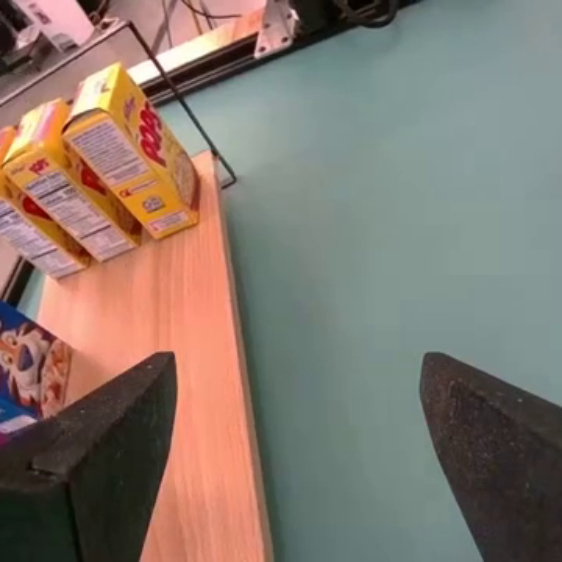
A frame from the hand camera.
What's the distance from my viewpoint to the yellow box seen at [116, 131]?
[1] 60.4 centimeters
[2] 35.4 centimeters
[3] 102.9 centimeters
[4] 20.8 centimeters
2
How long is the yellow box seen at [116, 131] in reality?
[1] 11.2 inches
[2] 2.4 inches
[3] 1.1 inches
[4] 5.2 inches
4
